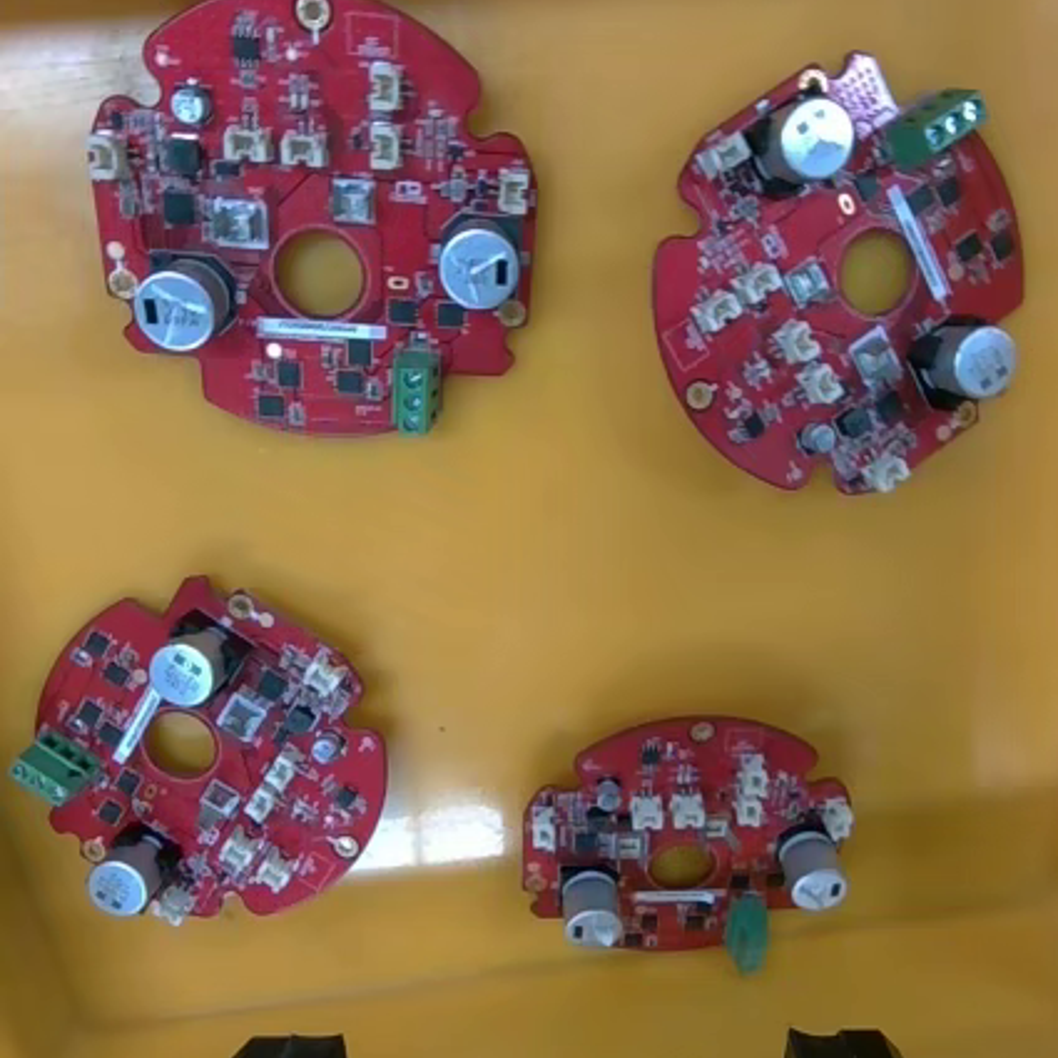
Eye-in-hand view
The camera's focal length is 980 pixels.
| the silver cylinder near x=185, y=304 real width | 20 mm |
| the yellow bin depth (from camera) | 276 mm |
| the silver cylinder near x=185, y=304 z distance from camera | 197 mm |
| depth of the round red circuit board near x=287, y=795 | 252 mm |
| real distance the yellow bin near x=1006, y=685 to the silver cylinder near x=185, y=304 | 232 mm |
